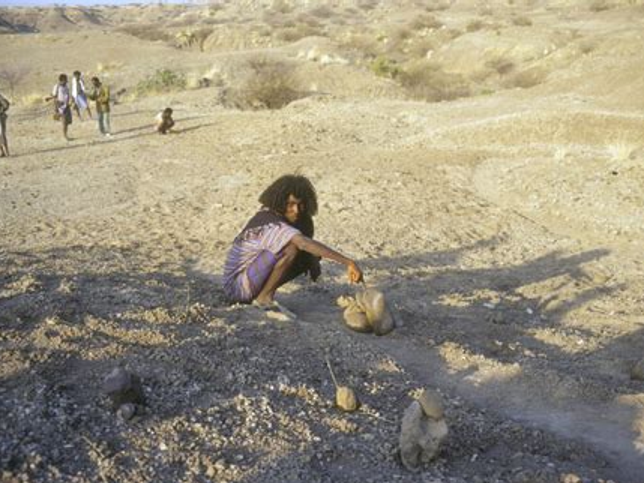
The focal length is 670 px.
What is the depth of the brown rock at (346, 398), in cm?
365.8
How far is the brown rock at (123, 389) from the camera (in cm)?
334.0
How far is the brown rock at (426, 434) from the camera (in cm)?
314.3
